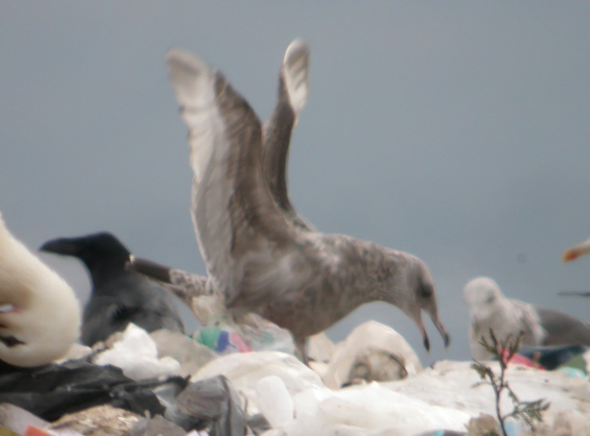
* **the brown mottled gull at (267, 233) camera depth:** 1.56 m
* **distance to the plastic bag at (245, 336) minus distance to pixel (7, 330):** 0.44 m
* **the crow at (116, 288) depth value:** 1.67 m
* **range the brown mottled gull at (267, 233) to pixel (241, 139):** 0.19 m
